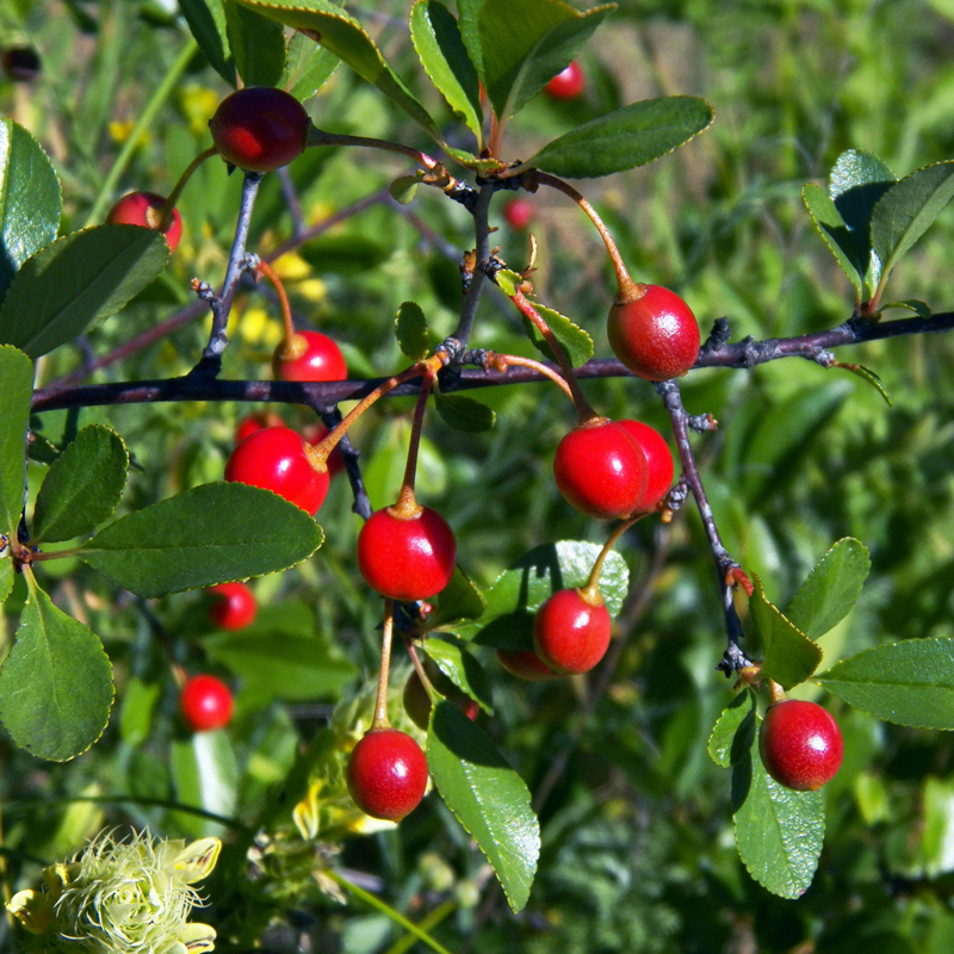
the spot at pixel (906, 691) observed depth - 14.9 centimetres
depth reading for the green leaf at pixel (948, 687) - 14.8 centimetres
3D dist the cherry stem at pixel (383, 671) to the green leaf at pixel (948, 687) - 5.6 centimetres
